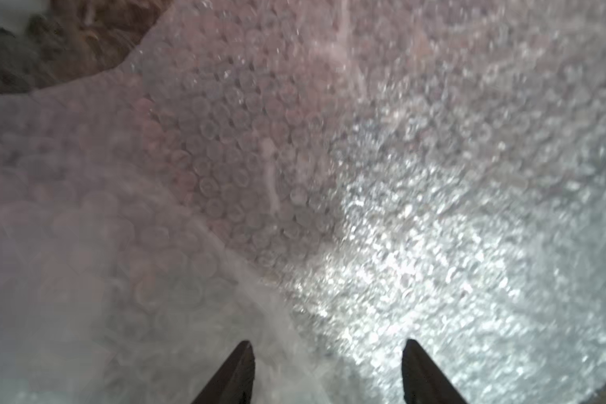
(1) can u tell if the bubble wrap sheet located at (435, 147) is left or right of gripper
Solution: right
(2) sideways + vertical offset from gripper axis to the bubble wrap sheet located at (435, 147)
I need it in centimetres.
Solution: 5.8 right, then 4.8 up
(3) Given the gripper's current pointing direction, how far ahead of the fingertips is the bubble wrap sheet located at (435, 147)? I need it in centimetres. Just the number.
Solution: 7.7
